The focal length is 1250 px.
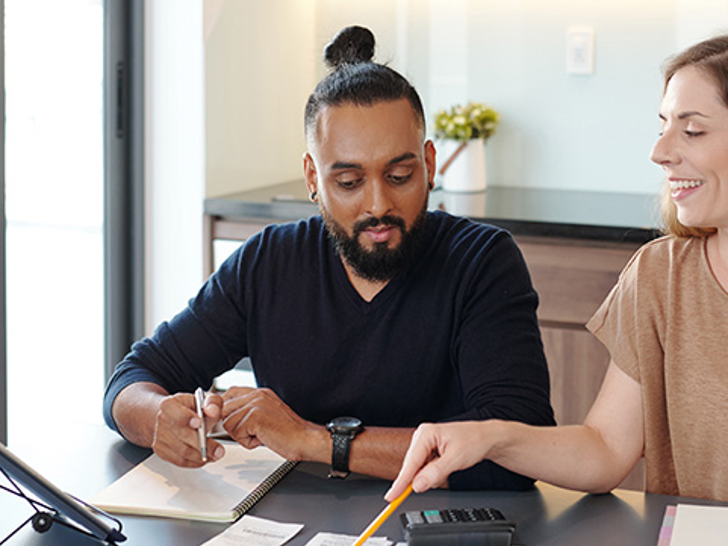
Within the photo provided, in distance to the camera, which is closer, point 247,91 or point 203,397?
point 203,397

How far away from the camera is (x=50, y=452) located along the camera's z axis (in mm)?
1826

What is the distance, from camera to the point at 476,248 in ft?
6.48

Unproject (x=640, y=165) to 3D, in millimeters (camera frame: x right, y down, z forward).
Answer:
(817, -317, 3642)

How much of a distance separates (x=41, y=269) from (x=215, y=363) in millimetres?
1431

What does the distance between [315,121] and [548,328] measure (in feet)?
4.44

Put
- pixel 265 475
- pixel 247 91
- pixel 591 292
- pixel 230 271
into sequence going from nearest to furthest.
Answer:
pixel 265 475, pixel 230 271, pixel 591 292, pixel 247 91

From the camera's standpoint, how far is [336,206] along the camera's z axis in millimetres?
1961

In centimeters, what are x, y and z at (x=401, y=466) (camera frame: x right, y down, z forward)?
(5, 26, 168)

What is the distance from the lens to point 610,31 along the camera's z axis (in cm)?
363

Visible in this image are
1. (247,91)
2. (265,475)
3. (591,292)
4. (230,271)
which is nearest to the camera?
(265,475)

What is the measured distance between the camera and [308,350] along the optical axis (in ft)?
6.56

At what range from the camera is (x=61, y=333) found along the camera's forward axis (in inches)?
138

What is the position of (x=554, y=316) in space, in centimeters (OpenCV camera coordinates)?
(48, 11, 315)

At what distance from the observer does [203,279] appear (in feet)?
11.8

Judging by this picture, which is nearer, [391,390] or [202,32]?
[391,390]

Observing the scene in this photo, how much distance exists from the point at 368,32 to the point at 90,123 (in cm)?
159

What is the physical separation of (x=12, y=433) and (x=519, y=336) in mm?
1801

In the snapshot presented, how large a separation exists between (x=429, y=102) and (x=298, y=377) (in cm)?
208

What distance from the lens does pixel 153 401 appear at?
6.00 feet

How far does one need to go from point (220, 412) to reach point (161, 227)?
2.02 meters

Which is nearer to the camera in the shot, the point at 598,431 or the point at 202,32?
the point at 598,431

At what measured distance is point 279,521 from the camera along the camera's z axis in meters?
1.54
